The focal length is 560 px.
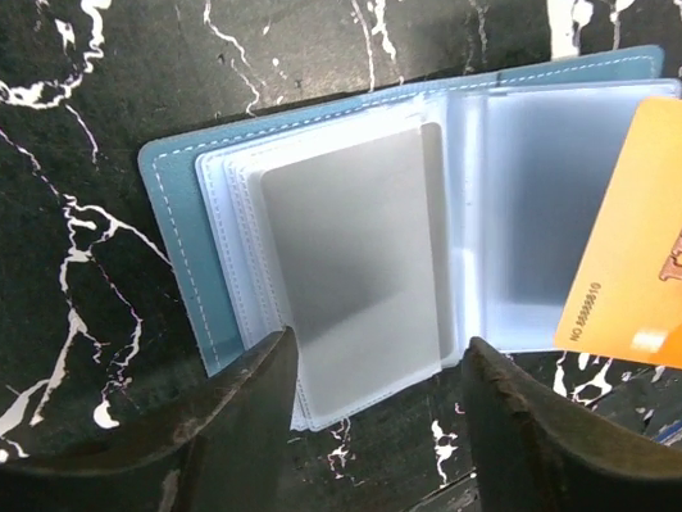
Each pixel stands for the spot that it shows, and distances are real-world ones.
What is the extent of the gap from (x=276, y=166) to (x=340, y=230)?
0.027 metres

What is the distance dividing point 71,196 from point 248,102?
4.8cm

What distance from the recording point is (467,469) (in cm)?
24.9

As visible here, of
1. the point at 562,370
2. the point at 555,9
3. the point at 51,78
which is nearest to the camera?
the point at 51,78

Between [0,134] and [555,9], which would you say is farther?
[555,9]

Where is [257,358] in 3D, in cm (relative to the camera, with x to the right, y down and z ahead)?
(-1.8, 2.2, 11.9)

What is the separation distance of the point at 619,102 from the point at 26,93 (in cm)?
14.9

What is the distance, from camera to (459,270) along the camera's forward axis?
17.9 centimetres

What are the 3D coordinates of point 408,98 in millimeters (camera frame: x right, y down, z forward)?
(19, -43, 153)

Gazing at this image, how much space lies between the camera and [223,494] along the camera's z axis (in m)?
0.082

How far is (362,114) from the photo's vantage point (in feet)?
0.483

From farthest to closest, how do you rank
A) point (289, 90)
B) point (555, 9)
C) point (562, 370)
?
1. point (562, 370)
2. point (555, 9)
3. point (289, 90)

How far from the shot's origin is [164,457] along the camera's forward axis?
6.9 cm

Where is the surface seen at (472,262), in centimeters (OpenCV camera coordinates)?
(4.4, 0.2, 18.0)

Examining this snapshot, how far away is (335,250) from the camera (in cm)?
15.8

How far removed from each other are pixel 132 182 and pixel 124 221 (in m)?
0.010

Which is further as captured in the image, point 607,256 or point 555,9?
point 555,9

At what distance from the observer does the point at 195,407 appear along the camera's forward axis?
93 mm

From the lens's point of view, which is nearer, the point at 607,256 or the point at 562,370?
the point at 607,256

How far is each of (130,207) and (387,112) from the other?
0.230ft

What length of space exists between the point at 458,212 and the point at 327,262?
44 mm

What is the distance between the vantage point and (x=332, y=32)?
0.143 meters

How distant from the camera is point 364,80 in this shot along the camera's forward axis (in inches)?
5.98
